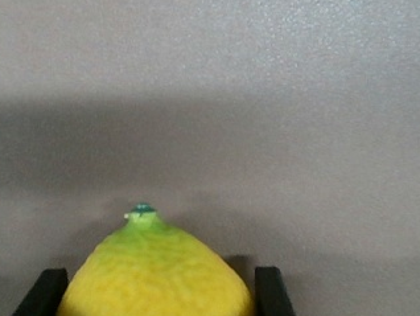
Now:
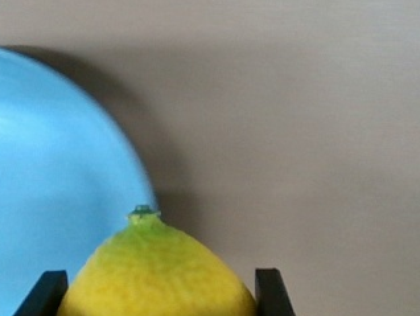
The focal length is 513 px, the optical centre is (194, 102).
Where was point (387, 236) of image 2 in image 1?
[24, 164]
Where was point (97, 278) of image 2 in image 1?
moved
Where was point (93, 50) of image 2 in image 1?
out of view
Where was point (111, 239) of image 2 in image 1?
moved
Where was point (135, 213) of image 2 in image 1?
moved
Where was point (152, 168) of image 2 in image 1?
out of view
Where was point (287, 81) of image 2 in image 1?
out of view
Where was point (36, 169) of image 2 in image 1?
out of view
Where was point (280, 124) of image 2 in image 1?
out of view
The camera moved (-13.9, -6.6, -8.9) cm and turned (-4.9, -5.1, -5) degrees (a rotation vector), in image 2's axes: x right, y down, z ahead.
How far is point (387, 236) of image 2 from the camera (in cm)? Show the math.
Same point in image 1: (24, 164)
Lens distortion: small
Corrected for the turn = (24, 164) rotated by (4.9, 5.1, 5) degrees = (71, 106)
Shift in x = 71 − 387 = -316 px
Pixels from centre = 71 − 194 = -123 px
Depth = (focal length × move right − pixels from centre × move ahead) / shift = (513 × (-13.9) − (-123) × (-8.9)) / (-316) = (-7130.7 − 1094.7) / (-316) = -8225.4 / (-316) = 26.0 cm
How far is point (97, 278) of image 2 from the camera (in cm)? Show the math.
Same point in image 1: it moved, so can't triangulate
Estimated depth ≈ 13.3 cm
